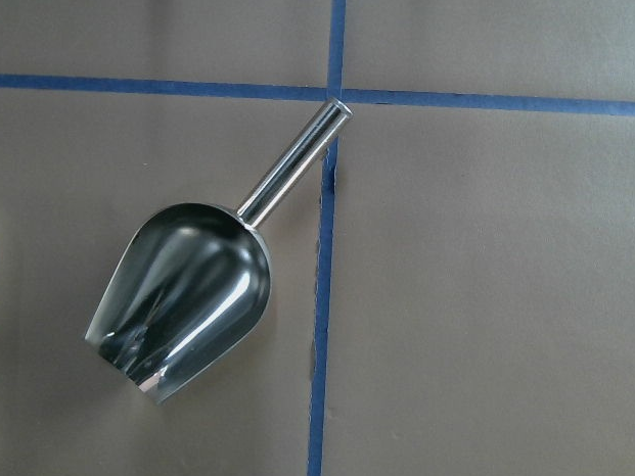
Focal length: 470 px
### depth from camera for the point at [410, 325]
348 millimeters

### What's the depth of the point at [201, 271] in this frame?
309 millimeters

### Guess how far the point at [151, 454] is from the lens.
349 millimeters

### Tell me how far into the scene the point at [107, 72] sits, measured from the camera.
348 millimeters

